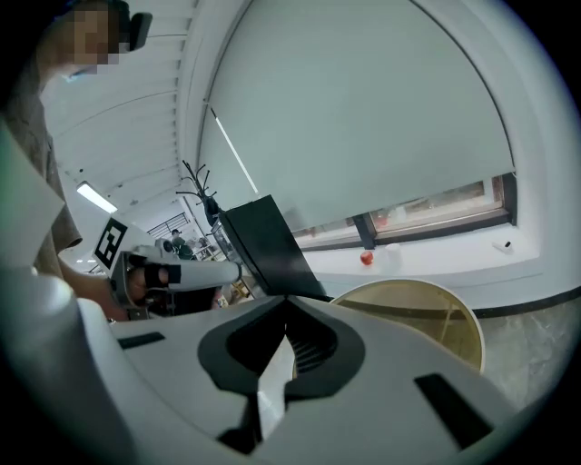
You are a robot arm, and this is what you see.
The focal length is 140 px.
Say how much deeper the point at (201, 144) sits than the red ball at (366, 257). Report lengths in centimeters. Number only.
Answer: 105.2
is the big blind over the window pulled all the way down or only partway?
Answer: it's only partway down, with a strip of window showing below it.
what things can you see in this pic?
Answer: a person, gripper, window with a blind, coat rack, black box-like thing, small red object, round yellowish object
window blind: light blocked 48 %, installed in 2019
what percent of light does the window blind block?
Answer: the window blind blocks 48 % of the light.
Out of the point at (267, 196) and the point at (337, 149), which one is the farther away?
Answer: point at (267, 196)
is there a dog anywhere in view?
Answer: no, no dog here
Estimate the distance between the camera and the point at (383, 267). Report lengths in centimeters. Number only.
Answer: 66.2
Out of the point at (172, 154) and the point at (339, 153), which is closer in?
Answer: point at (339, 153)
